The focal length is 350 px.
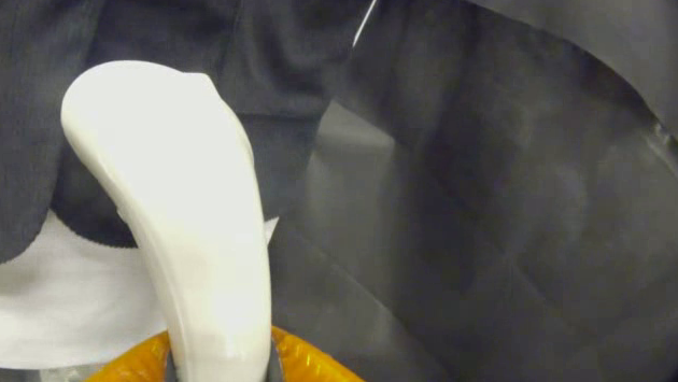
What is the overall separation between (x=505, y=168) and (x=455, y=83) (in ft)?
0.644

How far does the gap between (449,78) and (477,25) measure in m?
0.140

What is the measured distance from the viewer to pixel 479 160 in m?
0.594

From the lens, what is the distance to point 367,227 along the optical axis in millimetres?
772

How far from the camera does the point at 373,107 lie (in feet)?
2.415

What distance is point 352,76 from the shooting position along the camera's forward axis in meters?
0.763

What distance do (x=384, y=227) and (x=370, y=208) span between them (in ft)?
0.192

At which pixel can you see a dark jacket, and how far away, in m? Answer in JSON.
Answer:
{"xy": [14, 71], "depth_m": 0.069}

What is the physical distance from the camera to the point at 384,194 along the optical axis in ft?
2.429

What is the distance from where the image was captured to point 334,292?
2.740 ft

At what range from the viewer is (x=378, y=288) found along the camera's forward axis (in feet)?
2.464

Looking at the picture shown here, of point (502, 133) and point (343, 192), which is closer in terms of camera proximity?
point (502, 133)

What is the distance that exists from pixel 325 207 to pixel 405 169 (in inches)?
9.41

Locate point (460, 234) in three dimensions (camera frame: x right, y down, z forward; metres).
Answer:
(0.236, 0.089, 0.628)

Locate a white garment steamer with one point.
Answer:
(187, 231)

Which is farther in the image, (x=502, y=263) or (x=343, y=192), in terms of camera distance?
(x=343, y=192)

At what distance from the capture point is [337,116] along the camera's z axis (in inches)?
31.70

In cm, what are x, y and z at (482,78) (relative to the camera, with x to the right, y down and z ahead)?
(27.8, -22.4, 56.0)
